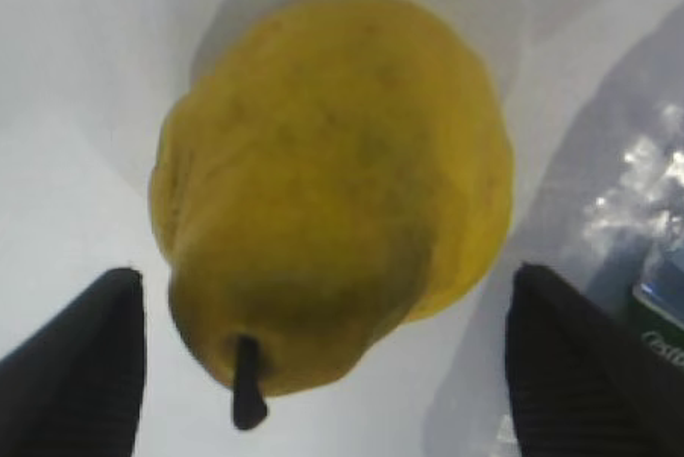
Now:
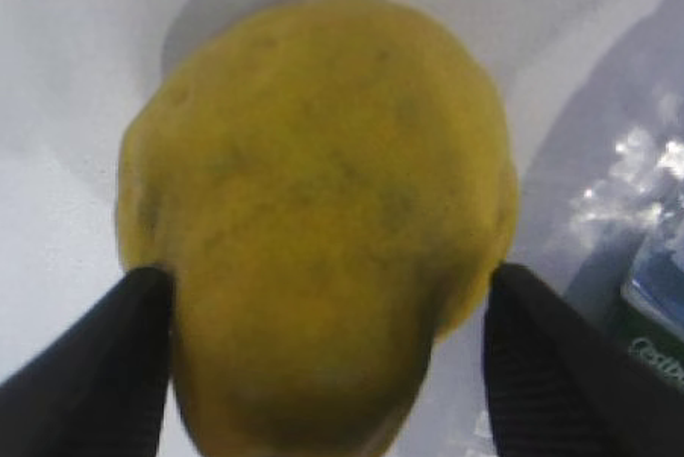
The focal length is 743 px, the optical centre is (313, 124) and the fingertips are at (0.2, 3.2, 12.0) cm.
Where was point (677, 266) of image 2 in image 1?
[683, 264]
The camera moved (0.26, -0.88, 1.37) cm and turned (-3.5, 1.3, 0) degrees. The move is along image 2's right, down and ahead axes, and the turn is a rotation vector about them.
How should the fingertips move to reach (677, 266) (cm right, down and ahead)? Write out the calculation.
In image 1: (683, 264)
Lens distortion: small
With the camera's turn undone = (683, 264) rotated by (3.5, -1.3, 0) degrees = (659, 216)
Shift in y = 216 - 266 = -50 px
Pixels from centre = 216 - 124 = 92 px
Depth = (focal length · move down - pixels from centre · move ahead) / shift = (743 · (-0.88) - 92 · 1.37) / (-50) = (-653.84 - 126.04) / (-50) = -779.88 / (-50) = 15.6 cm
Right of the camera = (x - centre x) · depth / focal length = (677 - 313) · 15.6 / 743 = 7.6 cm
Down from the camera = (y - centre y) · depth / focal length = (266 - 124) · 15.6 / 743 = 3.0 cm
From the fingertips = (right, down, depth) - fingertips = (7.6, 3.0, 15.6) - (0.2, 3.2, 12.0) = (7.4, -0.2, 3.6) cm
Between the fingers? no
